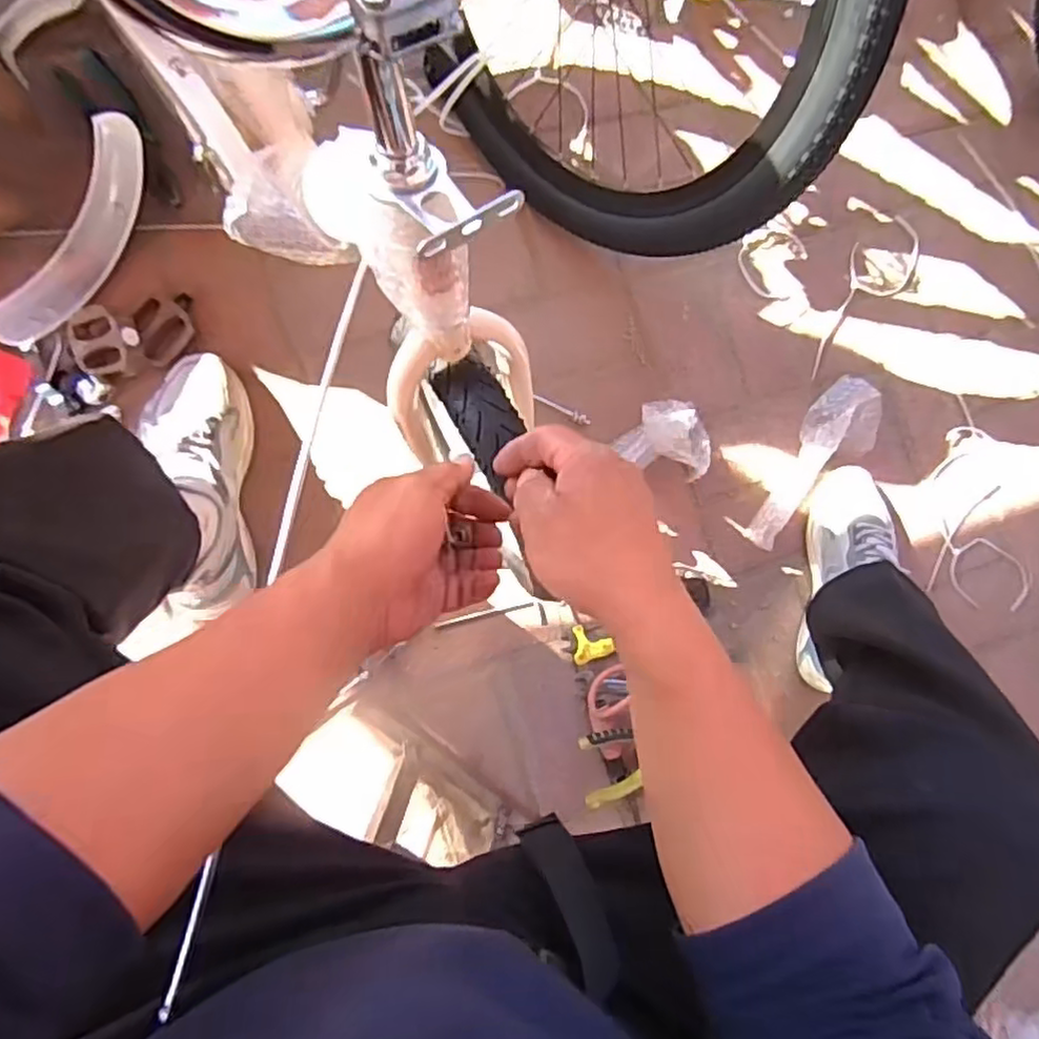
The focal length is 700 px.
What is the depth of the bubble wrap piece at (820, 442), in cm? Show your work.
Endpoints: (882, 394), (744, 533)
True span ≈ 24.9 cm
Span in pixels = √((882 - 744)² + (533 - 394)²) = 196 px
Distance from the camera = focal length × true span / span in pixels = 700 × 24.9 / 196 = 88.9 cm
